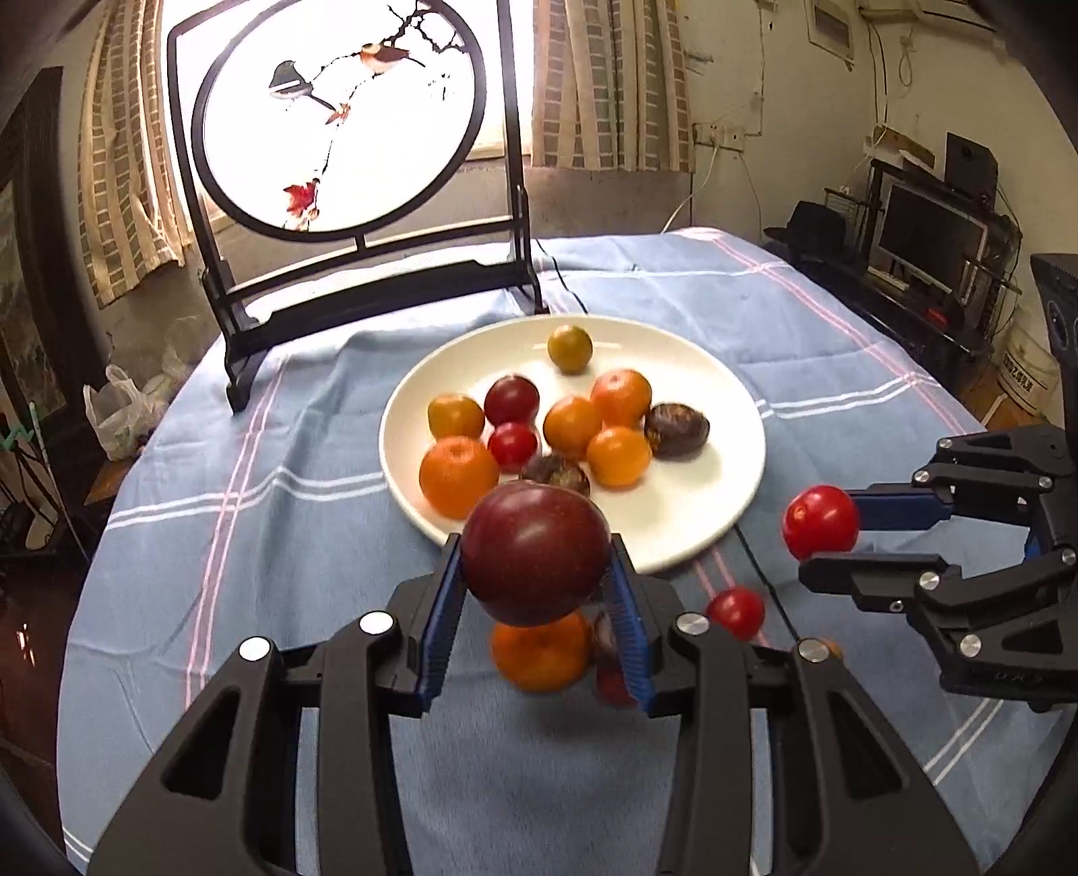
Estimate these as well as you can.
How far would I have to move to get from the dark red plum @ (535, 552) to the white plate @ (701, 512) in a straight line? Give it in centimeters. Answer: ~15.8 cm
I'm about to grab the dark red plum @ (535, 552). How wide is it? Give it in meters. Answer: Close to 0.038 m.
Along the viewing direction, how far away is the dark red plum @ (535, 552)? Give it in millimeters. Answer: That's 94 mm.
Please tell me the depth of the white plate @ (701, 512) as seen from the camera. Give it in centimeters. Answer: The white plate @ (701, 512) sits about 21.9 cm away.
